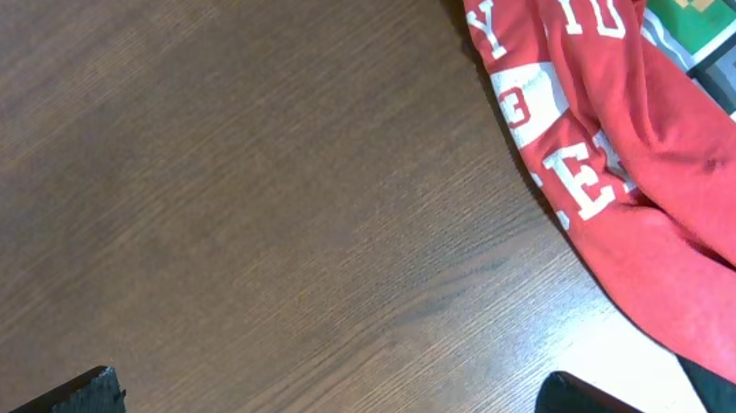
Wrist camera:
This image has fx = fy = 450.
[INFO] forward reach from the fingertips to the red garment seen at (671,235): 198 mm
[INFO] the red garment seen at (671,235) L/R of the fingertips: Right
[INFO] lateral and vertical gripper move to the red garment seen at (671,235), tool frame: Right by 230 mm and down by 56 mm
